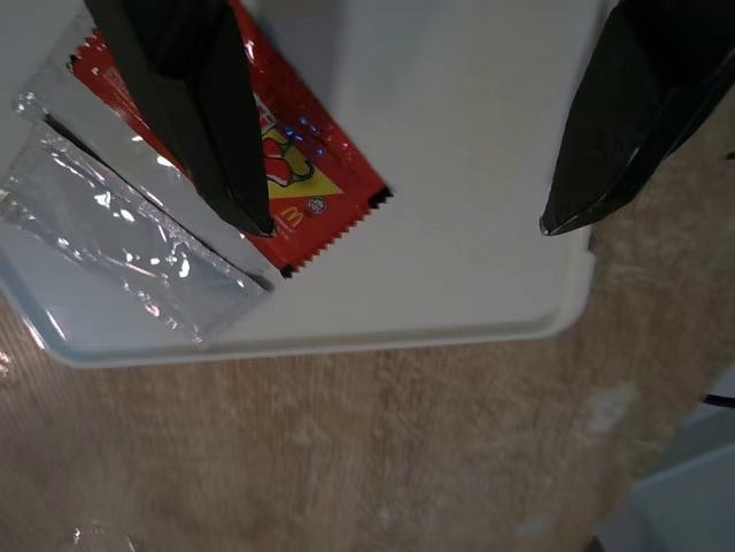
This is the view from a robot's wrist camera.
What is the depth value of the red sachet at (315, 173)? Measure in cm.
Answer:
13.5 centimeters
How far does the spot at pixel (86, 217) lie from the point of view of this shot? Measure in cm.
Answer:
13.9 centimeters
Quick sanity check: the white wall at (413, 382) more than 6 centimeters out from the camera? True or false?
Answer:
No white wall in view, so I can't say.
